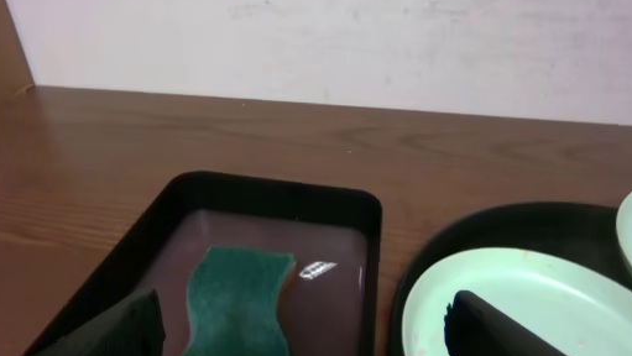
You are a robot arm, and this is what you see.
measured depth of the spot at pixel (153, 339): 9.0 cm.
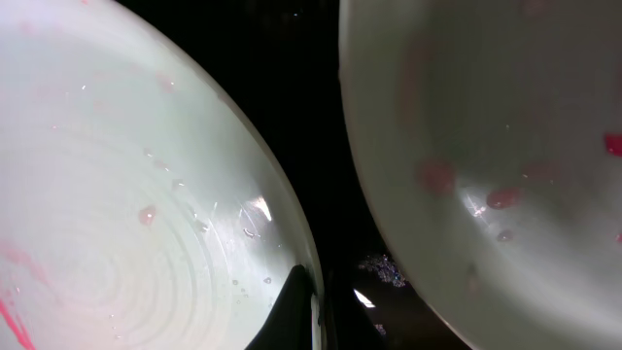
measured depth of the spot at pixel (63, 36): 8.6 cm.
